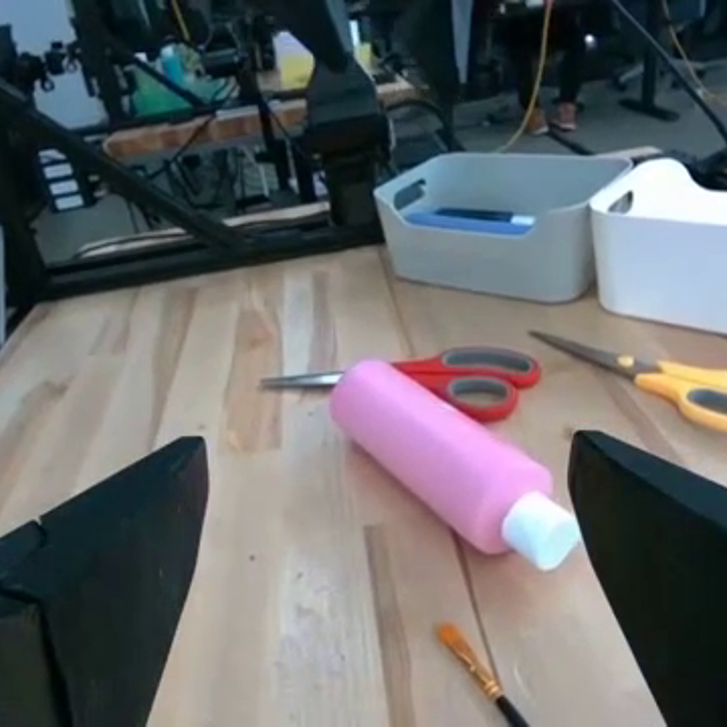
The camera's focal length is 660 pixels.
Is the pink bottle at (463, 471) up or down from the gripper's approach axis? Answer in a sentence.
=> In the gripper's frame, the vertical direction toward the pink bottle at (463, 471) is down.
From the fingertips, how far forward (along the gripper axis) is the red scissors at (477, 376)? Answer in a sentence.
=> Along the tool axis, the red scissors at (477, 376) sit beyond the tool tip by 308 mm.
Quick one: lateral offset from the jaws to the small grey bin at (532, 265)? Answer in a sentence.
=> The lateral move that lines the hand up with the small grey bin at (532, 265) is 138 mm right.
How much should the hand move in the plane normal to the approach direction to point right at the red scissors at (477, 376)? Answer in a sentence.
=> The alignment correction needed for the red scissors at (477, 376) in the gripper frame is 79 mm right and 107 mm down.
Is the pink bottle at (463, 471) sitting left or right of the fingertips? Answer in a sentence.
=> Compared with the jaws, the pink bottle at (463, 471) is off to the right.
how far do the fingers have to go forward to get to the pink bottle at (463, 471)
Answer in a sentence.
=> In the pointing direction, the distance still to close between the jaws and the pink bottle at (463, 471) is 174 mm.
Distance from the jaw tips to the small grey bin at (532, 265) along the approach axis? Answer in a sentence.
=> Moving straight along its axis, the tool tip reaches the level of the small grey bin at (532, 265) after 411 mm.
